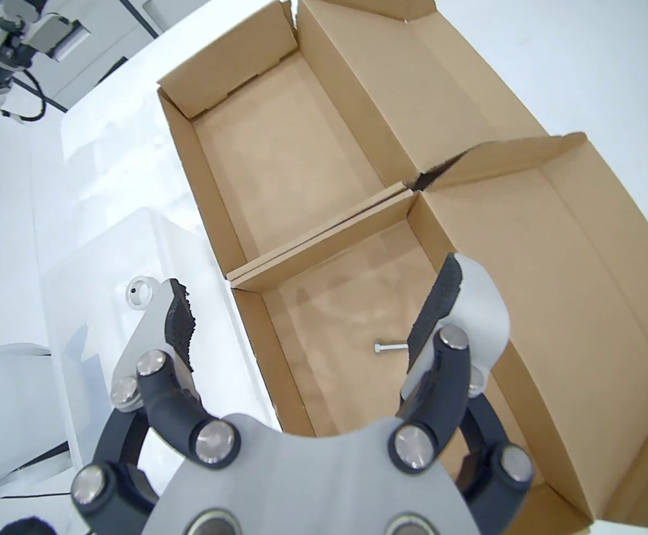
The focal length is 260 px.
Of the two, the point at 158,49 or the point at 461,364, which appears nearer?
the point at 461,364

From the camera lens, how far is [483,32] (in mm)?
393

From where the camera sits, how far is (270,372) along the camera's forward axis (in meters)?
0.270

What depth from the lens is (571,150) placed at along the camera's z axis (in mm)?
304

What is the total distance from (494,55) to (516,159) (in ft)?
0.833

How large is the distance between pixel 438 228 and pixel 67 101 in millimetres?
1083

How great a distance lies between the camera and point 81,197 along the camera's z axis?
46.1 cm

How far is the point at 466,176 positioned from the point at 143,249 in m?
0.447

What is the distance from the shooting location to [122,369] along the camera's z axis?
7.9 centimetres

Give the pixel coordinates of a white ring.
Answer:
(139, 292)

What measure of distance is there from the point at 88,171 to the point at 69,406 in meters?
0.407

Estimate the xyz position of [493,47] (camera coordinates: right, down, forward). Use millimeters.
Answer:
(267, -346, 385)

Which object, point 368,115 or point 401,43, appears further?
point 401,43

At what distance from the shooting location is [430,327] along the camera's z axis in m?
0.091

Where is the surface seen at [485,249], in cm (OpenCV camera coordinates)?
(14.4, -1.6, 23.4)

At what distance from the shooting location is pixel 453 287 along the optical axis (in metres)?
0.090

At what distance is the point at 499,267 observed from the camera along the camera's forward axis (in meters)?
0.231

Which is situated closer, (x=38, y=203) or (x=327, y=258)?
(x=327, y=258)
